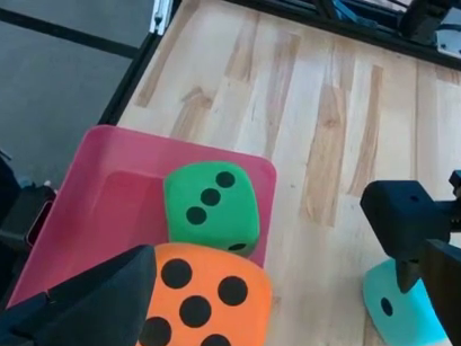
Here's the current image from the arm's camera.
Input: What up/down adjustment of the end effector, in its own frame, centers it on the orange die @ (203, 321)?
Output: Down by 7.2 cm
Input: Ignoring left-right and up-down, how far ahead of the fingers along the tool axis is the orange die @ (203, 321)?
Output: 6.4 cm
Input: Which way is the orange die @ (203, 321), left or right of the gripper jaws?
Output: Left
